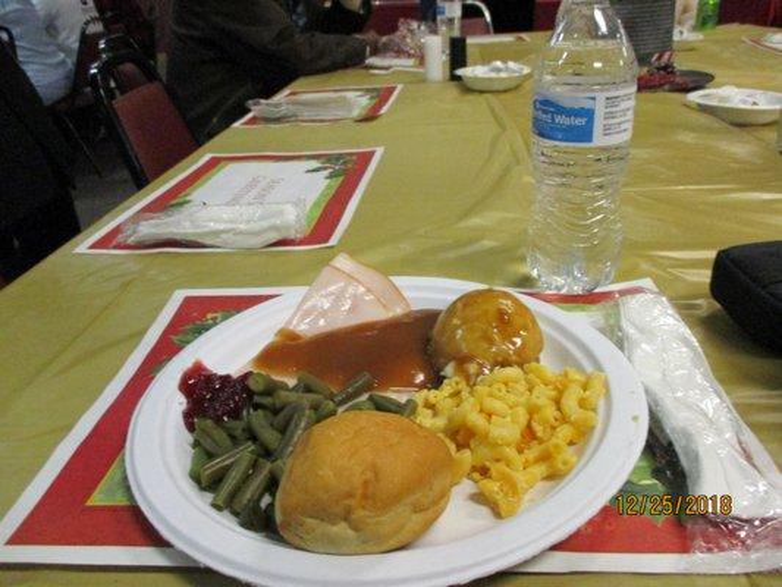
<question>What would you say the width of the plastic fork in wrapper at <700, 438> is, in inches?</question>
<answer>Edge to edge, the plastic fork in wrapper at <700, 438> spans 1.9 in.</answer>
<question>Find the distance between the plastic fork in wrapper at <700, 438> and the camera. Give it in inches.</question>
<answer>Measured from the camera, the plastic fork in wrapper at <700, 438> is 20.5 in away.</answer>
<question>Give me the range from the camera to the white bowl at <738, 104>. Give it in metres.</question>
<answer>The white bowl at <738, 104> has a depth from the camera of 1.149 m.</answer>
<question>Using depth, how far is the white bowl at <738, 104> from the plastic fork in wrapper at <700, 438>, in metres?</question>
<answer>The white bowl at <738, 104> and the plastic fork in wrapper at <700, 438> sit about 0.737 m from each other.</answer>
